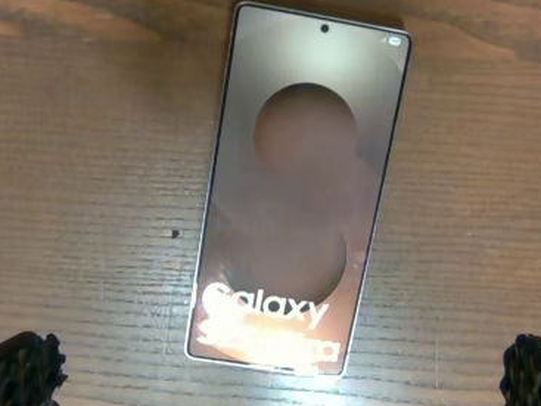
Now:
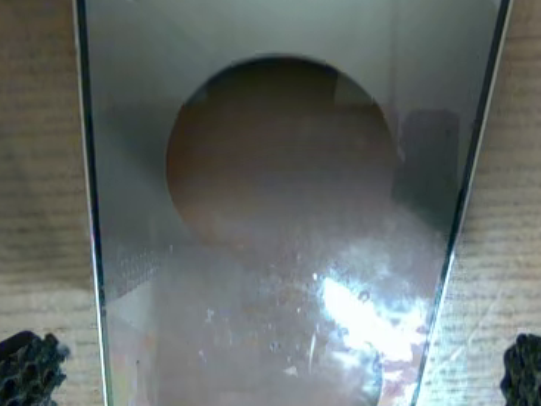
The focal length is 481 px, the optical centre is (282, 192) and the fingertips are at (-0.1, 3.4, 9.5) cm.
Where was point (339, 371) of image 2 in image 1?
[324, 249]
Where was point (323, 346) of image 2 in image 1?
[316, 235]
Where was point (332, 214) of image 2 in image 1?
[328, 159]
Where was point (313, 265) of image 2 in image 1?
[314, 189]
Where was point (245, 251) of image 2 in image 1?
[285, 174]
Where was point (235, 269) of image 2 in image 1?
[276, 188]
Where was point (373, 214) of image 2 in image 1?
[347, 161]
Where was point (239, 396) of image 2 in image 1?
[271, 260]
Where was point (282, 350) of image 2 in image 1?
[294, 236]
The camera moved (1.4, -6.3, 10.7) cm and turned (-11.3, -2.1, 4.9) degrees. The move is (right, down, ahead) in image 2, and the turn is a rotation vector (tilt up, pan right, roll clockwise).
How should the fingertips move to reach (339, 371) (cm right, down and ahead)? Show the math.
In image 1: (324, 249)
Lens distortion: small
With the camera's turn undone = (324, 249) rotated by (11.3, 2.1, -4.9) degrees = (342, 149)
Disparity in y = 149 - 371 = -222 px
Pixels from centre = 149 - 192 = -43 px
Depth = (focal length * move down - pixels from centre * move ahead) / disparity = (481 * (-6.3) - (-43) * 10.7) / (-222) = (-3030.3 - (-460.1)) / (-222) = -2570.2 / (-222) = 11.6 cm
Right of the camera = (x - centre x) * depth / focal length = (339 - 282) * 11.6 / 481 = 1.4 cm
Down from the camera = (y - centre y) * depth / focal length = (371 - 192) * 11.6 / 481 = 4.3 cm
From the fingertips = (right, down, depth) - fingertips = (1.4, 4.3, 11.6) - (-0.1, 3.4, 9.5) = (1.5, 0.9, 2.1) cm
Would the fingertips close on that exact spot? maybe
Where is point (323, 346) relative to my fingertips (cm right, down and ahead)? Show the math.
In image 1: (316, 235)
Lens distortion: small
With the camera's turn undone = (316, 235) rotated by (11.3, 2.1, -4.9) degrees = (333, 136)
Disparity in y = 136 - 346 = -210 px
Pixels from centre = 136 - 192 = -56 px
Depth = (focal length * move down - pixels from centre * move ahead) / disparity = (481 * (-6.3) - (-56) * 10.7) / (-210) = (-3030.3 - (-599.2)) / (-210) = -2431.1 / (-210) = 11.6 cm
Right of the camera = (x - centre x) * depth / focal length = (323 - 282) * 11.6 / 481 = 1.0 cm
Down from the camera = (y - centre y) * depth / focal length = (346 - 192) * 11.6 / 481 = 3.7 cm
From the fingertips = (right, down, depth) - fingertips = (1.0, 3.7, 11.6) - (-0.1, 3.4, 9.5) = (1.1, 0.3, 2.1) cm
Would the fingertips close on that exact spot? no
